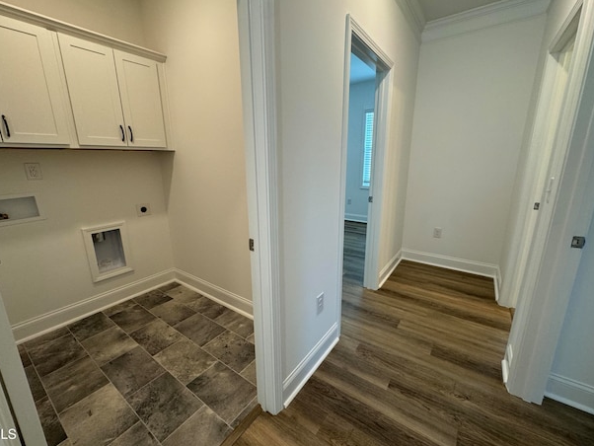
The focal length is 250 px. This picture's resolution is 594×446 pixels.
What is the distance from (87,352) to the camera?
6.05 feet

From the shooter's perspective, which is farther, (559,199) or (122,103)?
(122,103)

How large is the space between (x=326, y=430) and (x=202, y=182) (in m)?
1.97

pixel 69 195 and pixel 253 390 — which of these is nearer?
pixel 253 390

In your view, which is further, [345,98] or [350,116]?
[350,116]

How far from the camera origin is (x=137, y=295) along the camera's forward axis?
2575 mm

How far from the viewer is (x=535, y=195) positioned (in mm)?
2020

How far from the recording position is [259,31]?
3.13 feet

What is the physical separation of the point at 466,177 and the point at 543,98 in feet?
3.28

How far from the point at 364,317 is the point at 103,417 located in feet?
6.18

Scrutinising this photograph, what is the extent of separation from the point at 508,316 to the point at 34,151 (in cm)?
405

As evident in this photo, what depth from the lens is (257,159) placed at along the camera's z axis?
1.08 meters

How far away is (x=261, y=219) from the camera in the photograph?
3.71 feet

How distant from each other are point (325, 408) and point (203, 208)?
178cm

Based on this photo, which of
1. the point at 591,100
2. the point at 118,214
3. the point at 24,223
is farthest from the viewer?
the point at 118,214

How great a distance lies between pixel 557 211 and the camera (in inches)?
48.9

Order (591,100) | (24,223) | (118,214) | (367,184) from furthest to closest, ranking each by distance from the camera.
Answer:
(367,184)
(118,214)
(24,223)
(591,100)

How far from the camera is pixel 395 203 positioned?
293 centimetres

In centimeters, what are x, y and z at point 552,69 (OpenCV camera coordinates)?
(198, -119, 194)

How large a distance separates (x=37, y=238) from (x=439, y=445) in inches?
116

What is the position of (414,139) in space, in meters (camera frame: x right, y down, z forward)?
(1.46, -1.04, 3.11)

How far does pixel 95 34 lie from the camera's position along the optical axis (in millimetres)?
1820

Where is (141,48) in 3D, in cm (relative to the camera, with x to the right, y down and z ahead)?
(-128, -144, 205)
